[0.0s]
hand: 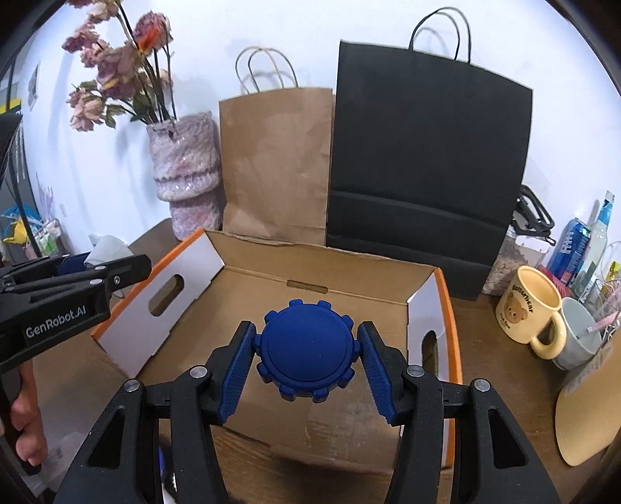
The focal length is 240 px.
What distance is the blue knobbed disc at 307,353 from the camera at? 4.0in
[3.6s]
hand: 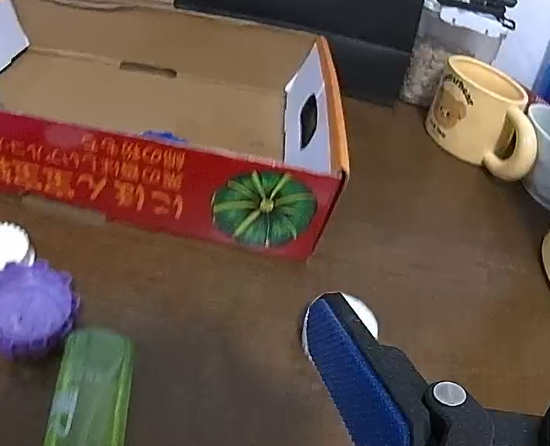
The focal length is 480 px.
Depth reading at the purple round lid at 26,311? 7.9in
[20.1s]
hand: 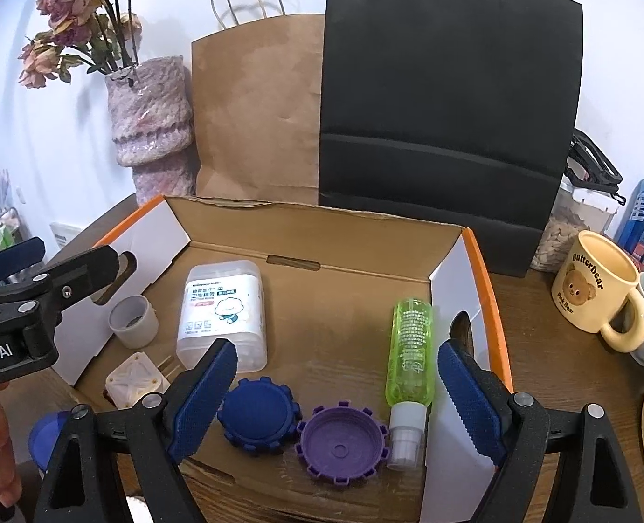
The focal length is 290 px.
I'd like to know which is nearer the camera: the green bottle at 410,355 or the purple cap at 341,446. the purple cap
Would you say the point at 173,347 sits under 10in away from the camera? yes
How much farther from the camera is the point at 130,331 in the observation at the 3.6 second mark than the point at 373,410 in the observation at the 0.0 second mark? 1.8in
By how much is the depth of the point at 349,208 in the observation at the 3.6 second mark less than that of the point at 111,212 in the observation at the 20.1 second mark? 2.8in
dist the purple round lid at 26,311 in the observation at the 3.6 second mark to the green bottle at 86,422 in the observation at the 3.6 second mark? 2.7in
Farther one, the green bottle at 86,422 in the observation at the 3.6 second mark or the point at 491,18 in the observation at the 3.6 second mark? the point at 491,18 in the observation at the 3.6 second mark
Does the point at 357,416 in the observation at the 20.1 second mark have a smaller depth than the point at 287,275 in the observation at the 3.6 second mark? yes
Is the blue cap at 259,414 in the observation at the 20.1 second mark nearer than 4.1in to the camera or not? no
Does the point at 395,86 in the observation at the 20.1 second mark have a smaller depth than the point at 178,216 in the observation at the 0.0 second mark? yes
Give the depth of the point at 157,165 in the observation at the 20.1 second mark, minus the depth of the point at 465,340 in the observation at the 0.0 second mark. 4.0in
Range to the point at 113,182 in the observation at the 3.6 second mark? 10.3in
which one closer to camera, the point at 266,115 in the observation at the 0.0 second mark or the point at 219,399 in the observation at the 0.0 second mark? the point at 219,399 in the observation at the 0.0 second mark
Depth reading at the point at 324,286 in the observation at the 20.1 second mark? 10.5in
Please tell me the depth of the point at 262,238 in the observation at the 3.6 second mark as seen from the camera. 11.2in
